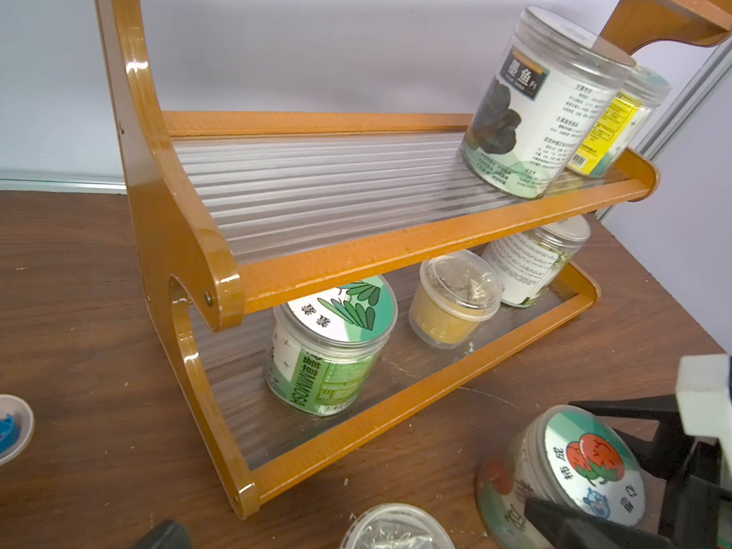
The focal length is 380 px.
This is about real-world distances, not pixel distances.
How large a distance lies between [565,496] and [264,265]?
0.222 metres

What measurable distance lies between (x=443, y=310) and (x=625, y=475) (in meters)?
0.171

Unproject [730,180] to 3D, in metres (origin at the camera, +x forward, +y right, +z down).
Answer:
(0.617, 0.578, -0.139)

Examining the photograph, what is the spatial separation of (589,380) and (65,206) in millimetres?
574

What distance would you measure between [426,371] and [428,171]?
0.175 meters

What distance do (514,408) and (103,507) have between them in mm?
340

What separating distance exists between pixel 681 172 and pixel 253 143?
752 millimetres

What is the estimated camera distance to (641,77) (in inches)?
13.87

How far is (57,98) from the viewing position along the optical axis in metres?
0.369

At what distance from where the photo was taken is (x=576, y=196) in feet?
1.126

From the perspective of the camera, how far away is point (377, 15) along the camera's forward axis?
1.399ft

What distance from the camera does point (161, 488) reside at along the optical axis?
0.242 metres

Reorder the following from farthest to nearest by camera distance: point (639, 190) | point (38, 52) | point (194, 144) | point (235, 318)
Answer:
point (639, 190), point (38, 52), point (194, 144), point (235, 318)

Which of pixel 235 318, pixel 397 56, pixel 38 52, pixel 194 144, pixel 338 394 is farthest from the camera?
pixel 397 56

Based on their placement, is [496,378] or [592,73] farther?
[496,378]

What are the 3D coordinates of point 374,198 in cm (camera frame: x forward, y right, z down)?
(25.9, 0.6, -4.6)

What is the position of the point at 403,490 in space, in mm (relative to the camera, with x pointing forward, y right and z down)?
(287, 29, 157)

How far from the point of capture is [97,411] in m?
0.261

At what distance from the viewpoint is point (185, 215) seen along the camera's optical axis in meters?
0.159

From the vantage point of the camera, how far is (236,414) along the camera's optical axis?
11.10 inches

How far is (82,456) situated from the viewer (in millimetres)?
240

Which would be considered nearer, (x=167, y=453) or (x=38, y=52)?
(x=167, y=453)

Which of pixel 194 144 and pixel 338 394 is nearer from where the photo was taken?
pixel 194 144
